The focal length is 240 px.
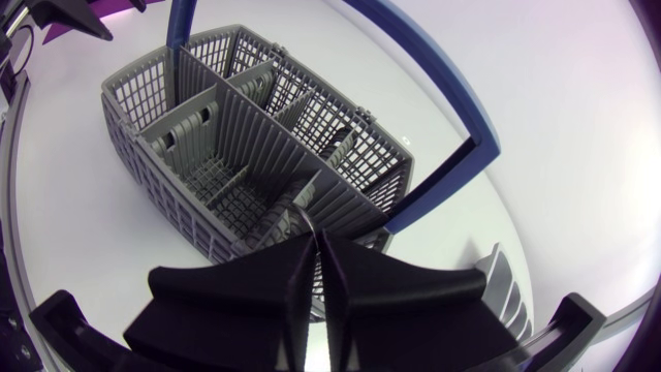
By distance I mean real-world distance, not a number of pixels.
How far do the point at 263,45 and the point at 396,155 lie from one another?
16.2 centimetres

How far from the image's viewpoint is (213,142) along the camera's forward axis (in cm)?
19.5

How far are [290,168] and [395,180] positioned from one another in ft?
0.286

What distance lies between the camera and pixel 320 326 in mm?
202

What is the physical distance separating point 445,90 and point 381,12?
0.039 meters

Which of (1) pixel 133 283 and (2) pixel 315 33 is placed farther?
(2) pixel 315 33

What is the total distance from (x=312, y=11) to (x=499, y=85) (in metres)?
0.561

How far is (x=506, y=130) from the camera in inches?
18.58

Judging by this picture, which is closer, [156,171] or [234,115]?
[156,171]

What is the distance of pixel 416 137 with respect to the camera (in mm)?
447

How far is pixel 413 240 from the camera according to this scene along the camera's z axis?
0.311m

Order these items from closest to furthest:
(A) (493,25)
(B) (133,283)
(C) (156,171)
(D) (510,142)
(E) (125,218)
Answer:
(C) (156,171), (B) (133,283), (E) (125,218), (A) (493,25), (D) (510,142)

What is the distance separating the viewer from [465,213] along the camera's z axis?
406mm

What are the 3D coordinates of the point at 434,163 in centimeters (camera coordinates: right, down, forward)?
(22.6, -2.1, 43.2)

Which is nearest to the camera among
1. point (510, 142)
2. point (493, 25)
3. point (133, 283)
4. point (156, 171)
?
point (156, 171)

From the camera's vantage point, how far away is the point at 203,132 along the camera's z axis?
17.2 cm

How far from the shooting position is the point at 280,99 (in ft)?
0.726

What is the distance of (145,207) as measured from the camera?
0.184 metres

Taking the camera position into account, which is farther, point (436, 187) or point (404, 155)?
point (404, 155)

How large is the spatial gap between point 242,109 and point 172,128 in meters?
0.054

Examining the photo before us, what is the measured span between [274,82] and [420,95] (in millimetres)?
493

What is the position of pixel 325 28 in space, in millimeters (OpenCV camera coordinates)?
(13, -389, 542)

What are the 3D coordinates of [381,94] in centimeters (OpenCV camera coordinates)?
(12.9, -16.9, 47.0)
